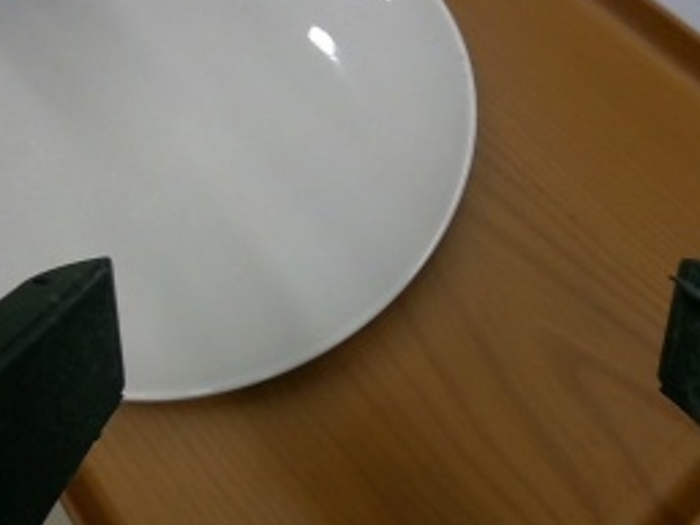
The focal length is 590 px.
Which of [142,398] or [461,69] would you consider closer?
[142,398]

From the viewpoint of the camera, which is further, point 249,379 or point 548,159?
point 548,159

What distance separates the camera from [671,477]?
17.6 cm

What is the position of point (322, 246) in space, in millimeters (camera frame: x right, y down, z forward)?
(-9, -6, 201)

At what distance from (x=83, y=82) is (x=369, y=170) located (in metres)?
0.118

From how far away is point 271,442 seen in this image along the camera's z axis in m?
0.182

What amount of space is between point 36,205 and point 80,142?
1.12 inches

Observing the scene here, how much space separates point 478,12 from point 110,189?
160mm

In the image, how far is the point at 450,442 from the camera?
0.181 meters

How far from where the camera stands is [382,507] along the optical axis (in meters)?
0.175

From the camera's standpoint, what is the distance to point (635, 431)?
18.1cm

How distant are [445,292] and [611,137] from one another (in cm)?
8.7

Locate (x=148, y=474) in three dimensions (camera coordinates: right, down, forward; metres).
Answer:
(-0.061, 0.064, 0.179)

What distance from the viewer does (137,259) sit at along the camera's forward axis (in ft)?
0.664

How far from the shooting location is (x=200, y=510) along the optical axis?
176 millimetres

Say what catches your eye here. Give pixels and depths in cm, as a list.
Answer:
- plate (183, 150): 21.7 cm

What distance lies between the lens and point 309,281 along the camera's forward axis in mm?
196

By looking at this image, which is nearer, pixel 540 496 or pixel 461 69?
pixel 540 496
